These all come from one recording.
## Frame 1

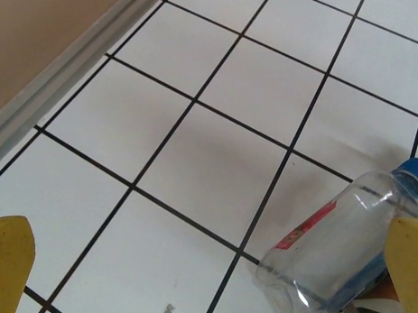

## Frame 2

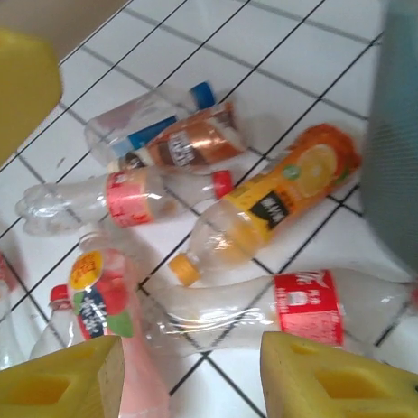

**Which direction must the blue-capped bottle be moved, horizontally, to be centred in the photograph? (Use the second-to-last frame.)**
left

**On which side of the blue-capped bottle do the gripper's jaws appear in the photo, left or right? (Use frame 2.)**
right

